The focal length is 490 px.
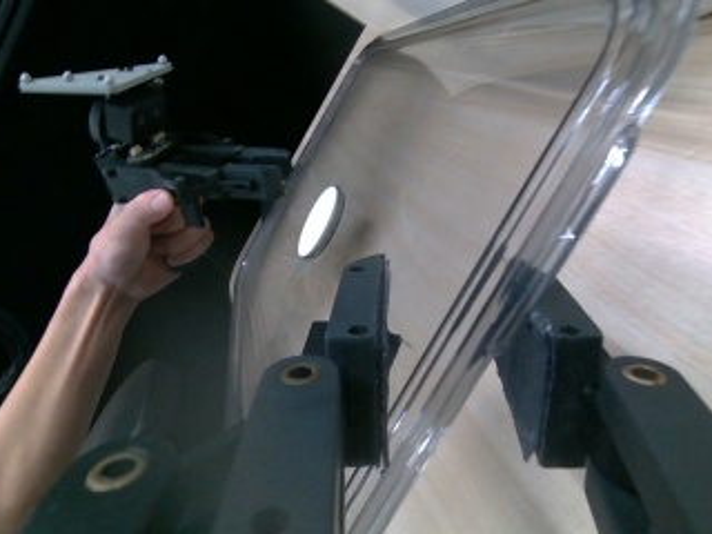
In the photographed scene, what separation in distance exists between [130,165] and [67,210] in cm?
82.5

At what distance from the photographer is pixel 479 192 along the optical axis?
0.16 meters

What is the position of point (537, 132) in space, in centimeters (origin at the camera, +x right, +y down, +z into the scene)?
(5.4, -4.0, 13.8)

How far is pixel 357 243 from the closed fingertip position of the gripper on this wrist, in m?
0.12

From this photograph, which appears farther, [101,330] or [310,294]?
[101,330]

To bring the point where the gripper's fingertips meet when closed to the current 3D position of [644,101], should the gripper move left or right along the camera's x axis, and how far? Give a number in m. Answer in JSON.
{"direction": "right", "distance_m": 0.040}

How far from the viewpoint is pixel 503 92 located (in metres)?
0.17

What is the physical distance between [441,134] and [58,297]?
44.62 inches

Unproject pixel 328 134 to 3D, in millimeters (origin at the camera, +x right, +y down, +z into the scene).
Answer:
(-19, -93, 343)

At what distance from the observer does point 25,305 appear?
1.08 metres

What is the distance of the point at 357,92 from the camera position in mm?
323

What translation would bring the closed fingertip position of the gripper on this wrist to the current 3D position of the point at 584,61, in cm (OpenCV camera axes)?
(4.3, -6.2, 1.5)

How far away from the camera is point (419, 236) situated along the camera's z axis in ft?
0.59

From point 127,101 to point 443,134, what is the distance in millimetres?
250

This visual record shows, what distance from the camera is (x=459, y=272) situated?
14.8 cm

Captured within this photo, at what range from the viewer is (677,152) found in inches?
4.04

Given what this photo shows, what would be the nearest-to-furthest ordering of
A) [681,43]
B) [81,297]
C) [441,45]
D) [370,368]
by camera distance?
[370,368], [681,43], [441,45], [81,297]

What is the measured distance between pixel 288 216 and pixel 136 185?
0.11 metres

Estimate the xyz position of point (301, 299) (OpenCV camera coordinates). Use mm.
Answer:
(-28, 17, 255)

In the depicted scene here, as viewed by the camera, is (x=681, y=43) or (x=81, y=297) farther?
(x=81, y=297)

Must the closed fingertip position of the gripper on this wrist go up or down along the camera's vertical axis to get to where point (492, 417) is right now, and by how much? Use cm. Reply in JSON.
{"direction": "down", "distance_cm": 3.1}

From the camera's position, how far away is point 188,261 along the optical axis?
1.381 ft

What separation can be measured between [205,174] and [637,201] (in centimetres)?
30.1

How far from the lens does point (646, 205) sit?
0.10 m

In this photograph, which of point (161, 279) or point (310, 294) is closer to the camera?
point (310, 294)

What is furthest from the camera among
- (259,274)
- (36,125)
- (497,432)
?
(36,125)

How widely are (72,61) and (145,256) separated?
0.79 metres
